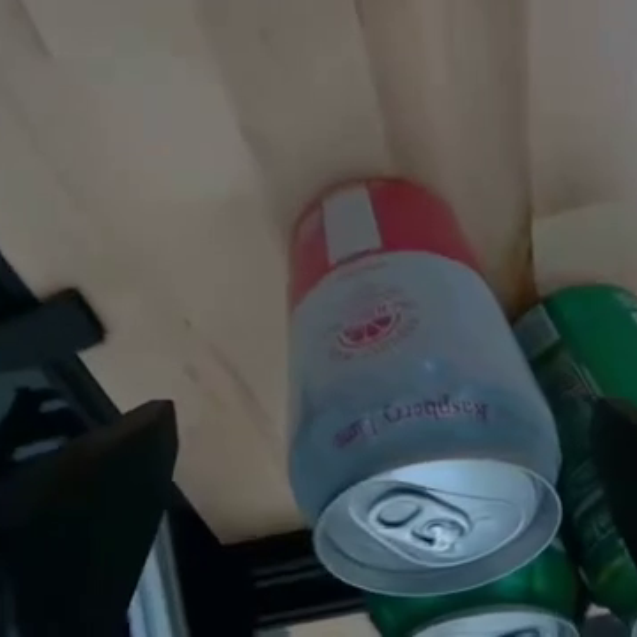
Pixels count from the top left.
Measured across, the silver-white can comes to 5.8 cm.
The silver-white can appears at a camera distance of 11.7 cm.
